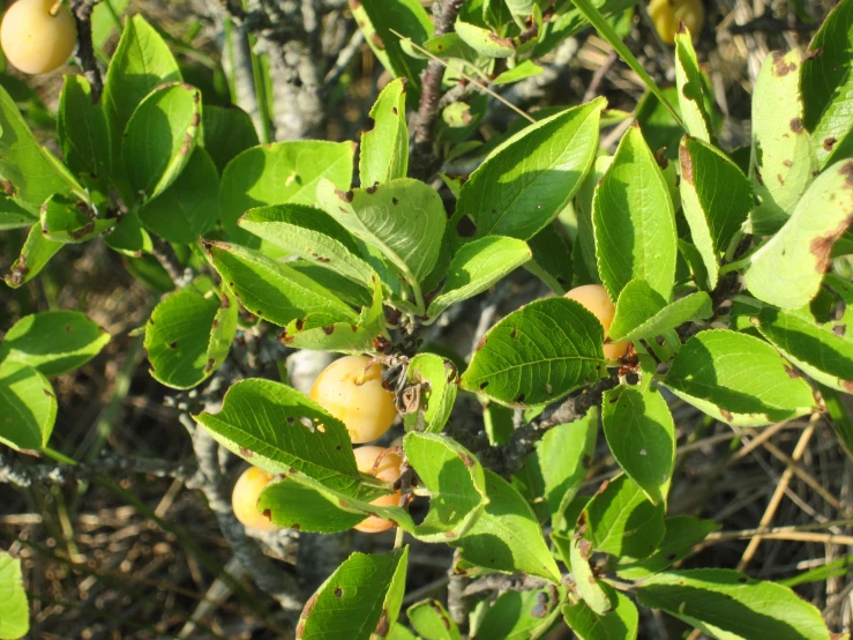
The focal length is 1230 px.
Tell me the width of the yellow fruit near (x=356, y=397) in the real world.
A: 21 mm B: 40 mm
A
What's the z-distance of the yellow fruit near (x=356, y=397) from the camera?
A: 156 mm B: 296 mm C: 563 mm
B
What is the depth value of the green leaf near (x=779, y=143)?
A: 261 mm B: 389 mm
A
